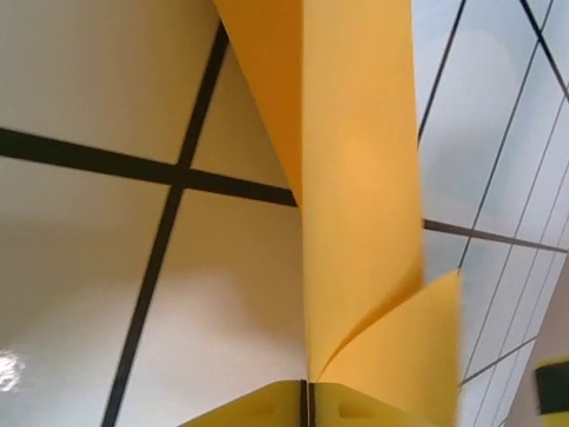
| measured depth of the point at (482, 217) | 28 centimetres |
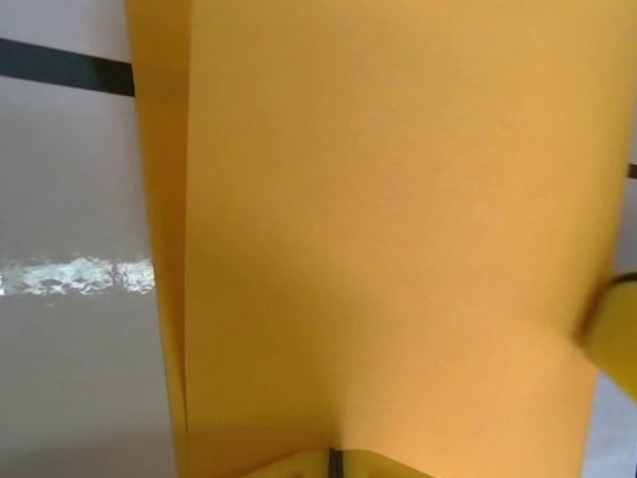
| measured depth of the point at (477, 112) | 10 centimetres |
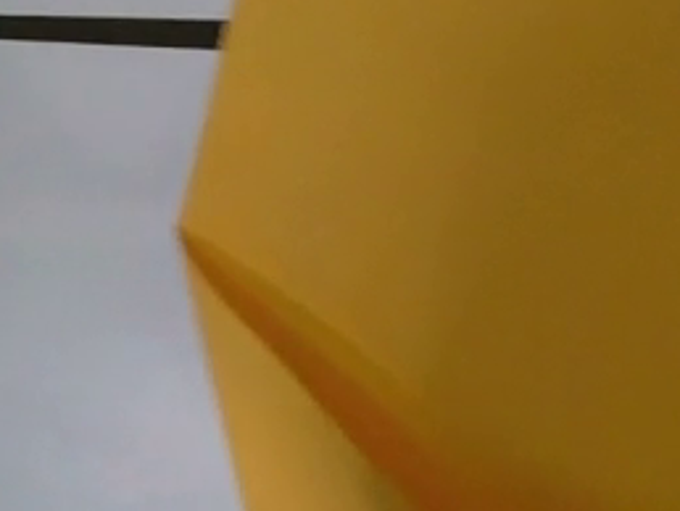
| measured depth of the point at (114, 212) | 15 centimetres |
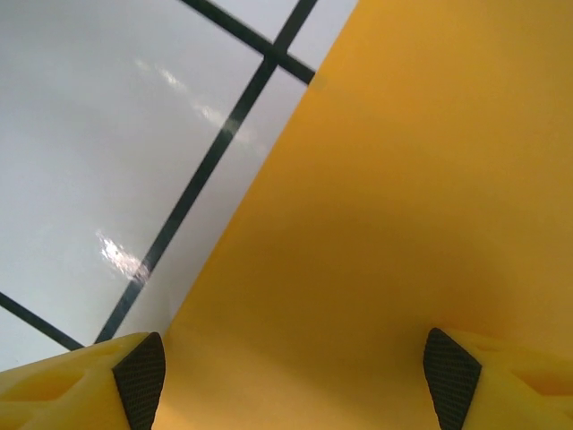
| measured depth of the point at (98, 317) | 10 centimetres |
